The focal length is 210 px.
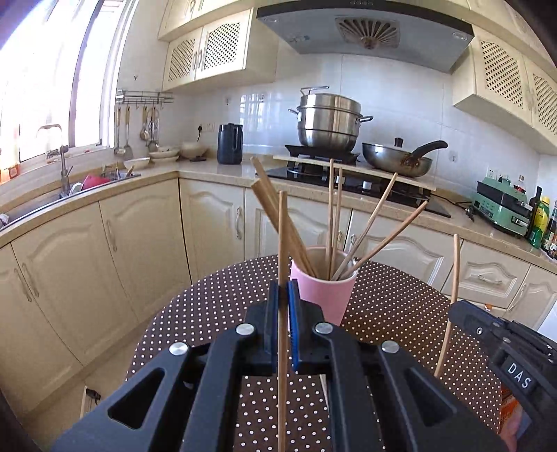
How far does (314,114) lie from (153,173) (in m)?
0.770

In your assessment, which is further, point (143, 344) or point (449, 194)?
point (449, 194)

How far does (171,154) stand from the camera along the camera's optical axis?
1226 millimetres

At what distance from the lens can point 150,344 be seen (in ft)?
0.733

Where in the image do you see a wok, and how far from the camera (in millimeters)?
(397,162), 675 millimeters

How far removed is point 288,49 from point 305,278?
1.427 metres

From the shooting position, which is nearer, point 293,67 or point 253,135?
point 293,67

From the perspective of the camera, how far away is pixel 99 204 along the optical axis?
1.961 ft

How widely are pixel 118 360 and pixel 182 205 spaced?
88.3 cm

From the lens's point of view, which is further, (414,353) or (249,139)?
(249,139)

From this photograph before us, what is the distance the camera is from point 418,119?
0.865 meters

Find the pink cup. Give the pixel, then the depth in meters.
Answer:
(327, 296), 0.228 meters

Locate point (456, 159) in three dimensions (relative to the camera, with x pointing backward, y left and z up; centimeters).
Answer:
(-83.9, -97.5, 40.5)

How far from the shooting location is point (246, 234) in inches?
35.17

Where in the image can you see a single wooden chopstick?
(283, 243)

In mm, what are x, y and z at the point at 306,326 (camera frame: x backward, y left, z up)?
(-81, -10, -38)

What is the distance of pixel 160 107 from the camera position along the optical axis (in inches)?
46.56

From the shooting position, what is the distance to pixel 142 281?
0.877 meters

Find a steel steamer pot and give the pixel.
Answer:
(329, 120)

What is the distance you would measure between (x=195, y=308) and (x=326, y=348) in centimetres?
28.7

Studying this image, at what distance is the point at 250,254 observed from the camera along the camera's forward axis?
3.044ft
